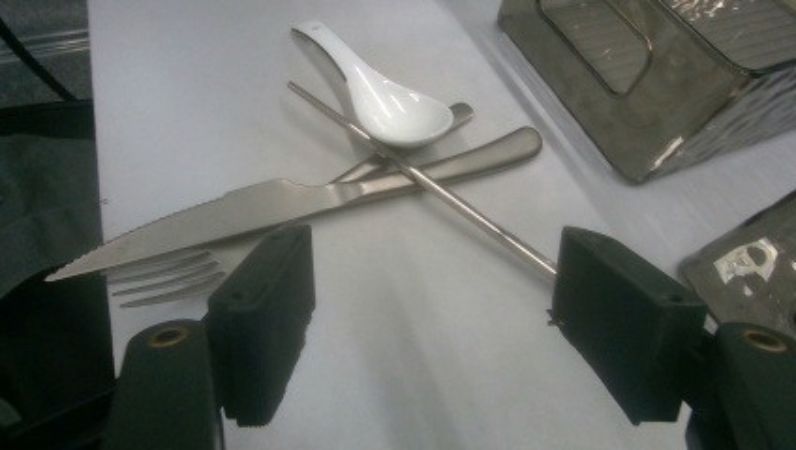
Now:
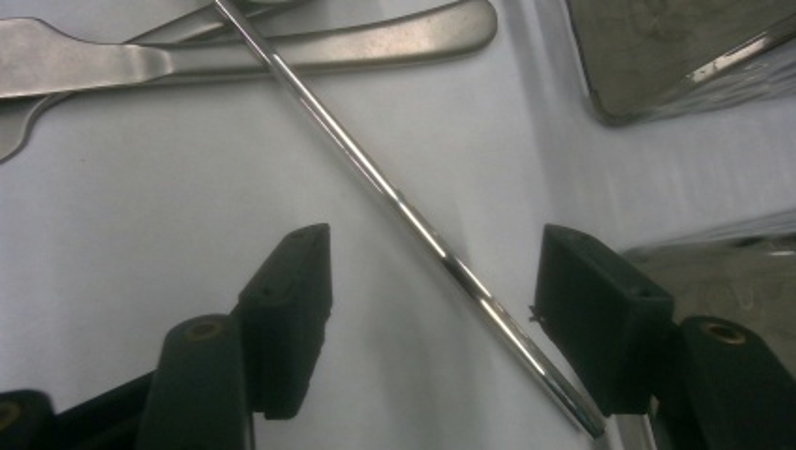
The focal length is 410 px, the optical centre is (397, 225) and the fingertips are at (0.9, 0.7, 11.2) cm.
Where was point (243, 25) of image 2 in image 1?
[400, 160]
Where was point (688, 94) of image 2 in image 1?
[673, 154]
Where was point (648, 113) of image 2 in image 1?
[654, 172]
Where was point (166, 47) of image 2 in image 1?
[355, 181]
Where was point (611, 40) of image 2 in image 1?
[613, 135]
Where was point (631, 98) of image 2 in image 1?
[640, 165]
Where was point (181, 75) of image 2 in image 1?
[365, 197]
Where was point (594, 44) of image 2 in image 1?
[603, 140]
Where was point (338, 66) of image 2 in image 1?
[455, 177]
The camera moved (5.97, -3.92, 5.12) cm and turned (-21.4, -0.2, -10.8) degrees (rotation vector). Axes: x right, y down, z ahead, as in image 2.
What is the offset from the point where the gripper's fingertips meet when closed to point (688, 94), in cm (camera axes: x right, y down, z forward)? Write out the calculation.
Match in image 1: (673, 154)
Lens distortion: small
With the camera's turn undone = (673, 154) rotated by (21.4, 0.2, 10.8) degrees = (734, 42)
Parallax in y = 42 - 94 = -52 px
Pixels from centre = 42 - 225 = -183 px
Depth = (focal length * move down - pixels from centre * move ahead) / parallax = (410 * (-3.92) - (-183) * 5.12) / (-52) = (-1607.2 - (-936.96)) / (-52) = -670.24 / (-52) = 12.9 cm
Right of the camera ≈ 9.3 cm
Down from the camera ≈ -4.2 cm
From the fingertips = (right, down, depth) - fingertips = (9.3, -4.2, 12.9) - (0.9, 0.7, 11.2) = (8.4, -4.9, 1.7) cm
Between the fingers? no
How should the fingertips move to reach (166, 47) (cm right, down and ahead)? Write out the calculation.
Match in image 1: (355, 181)
Lens distortion: small
With the camera's turn undone = (355, 181) rotated by (21.4, 0.2, 10.8) degrees = (377, 4)
Parallax in x = 377 - 166 = 211 px
Pixels from centre = 377 - 397 = -20 px
Depth = (focal length * move right - pixels from centre * move ahead) / parallax = (410 * 5.97 - (-20) * 5.12) / 211 = (2447.7 - (-102.4)) / 211 = 2550.1 / 211 = 12.1 cm
Right of the camera = (x - centre x) * depth / focal length = (166 - 397) * 12.1 / 410 = -6.8 cm
Down from the camera = (y - centre y) * depth / focal length = (47 - 225) * 12.1 / 410 = -5.3 cm
From the fingertips = (right, down, depth) - fingertips = (-6.8, -5.3, 12.1) - (0.9, 0.7, 11.2) = (-7.7, -6.0, 0.9) cm
Between the fingers? no
